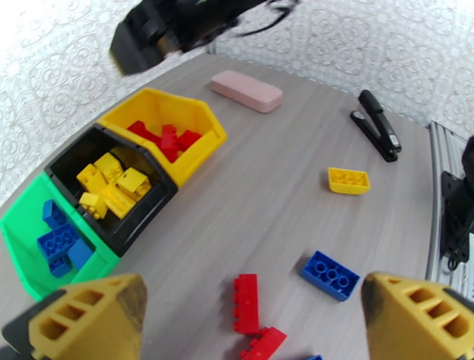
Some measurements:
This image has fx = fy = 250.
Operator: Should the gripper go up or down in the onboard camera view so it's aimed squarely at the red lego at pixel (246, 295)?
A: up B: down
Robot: B: down
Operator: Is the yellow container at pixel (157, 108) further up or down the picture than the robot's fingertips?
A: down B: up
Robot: B: up
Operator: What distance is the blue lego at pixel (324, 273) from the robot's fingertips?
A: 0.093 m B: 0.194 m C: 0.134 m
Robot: B: 0.194 m
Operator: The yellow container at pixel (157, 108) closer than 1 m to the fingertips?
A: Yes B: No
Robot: A: Yes
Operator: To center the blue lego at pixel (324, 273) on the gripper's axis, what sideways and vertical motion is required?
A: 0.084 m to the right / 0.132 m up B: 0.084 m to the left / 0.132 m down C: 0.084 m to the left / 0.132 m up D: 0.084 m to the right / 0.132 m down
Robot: D: 0.084 m to the right / 0.132 m down
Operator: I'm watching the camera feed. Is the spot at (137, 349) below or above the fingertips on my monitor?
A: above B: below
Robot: B: below
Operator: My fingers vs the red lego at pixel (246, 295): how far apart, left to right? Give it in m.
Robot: 0.004 m to the left
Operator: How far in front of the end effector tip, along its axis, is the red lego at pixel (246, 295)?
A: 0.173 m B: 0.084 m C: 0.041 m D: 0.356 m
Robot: B: 0.084 m
